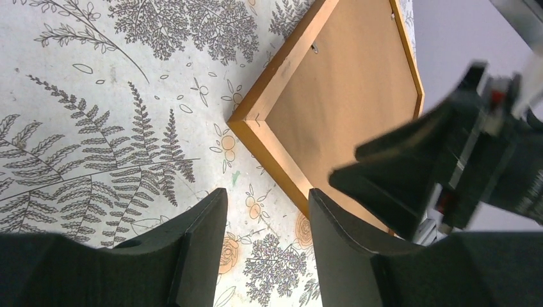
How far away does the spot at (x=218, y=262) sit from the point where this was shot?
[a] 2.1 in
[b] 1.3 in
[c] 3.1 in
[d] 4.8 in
d
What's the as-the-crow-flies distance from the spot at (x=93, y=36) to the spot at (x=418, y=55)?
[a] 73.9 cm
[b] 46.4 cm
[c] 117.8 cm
a
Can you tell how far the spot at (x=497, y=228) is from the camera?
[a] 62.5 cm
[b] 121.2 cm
a
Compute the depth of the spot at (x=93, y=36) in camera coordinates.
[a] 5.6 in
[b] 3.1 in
a
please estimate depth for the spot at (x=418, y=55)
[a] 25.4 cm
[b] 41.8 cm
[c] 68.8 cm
c
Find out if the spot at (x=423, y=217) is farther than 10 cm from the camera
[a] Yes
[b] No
a
